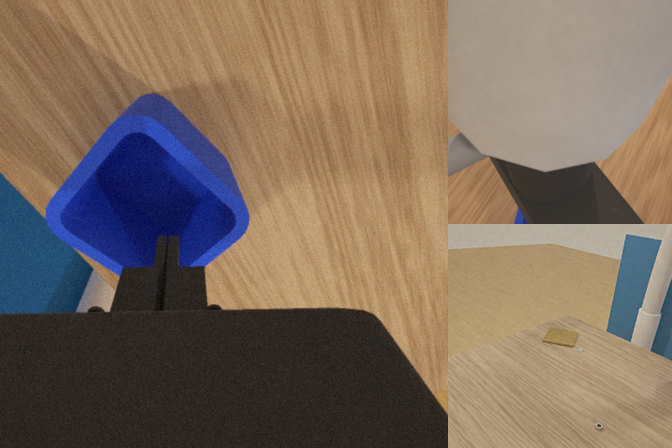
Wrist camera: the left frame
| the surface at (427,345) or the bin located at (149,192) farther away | The surface at (427,345) |
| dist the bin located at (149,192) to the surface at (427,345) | 406 millimetres |
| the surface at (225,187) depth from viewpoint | 152 millimetres |
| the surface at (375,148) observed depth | 237 millimetres |
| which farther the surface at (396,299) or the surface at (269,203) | The surface at (396,299) |
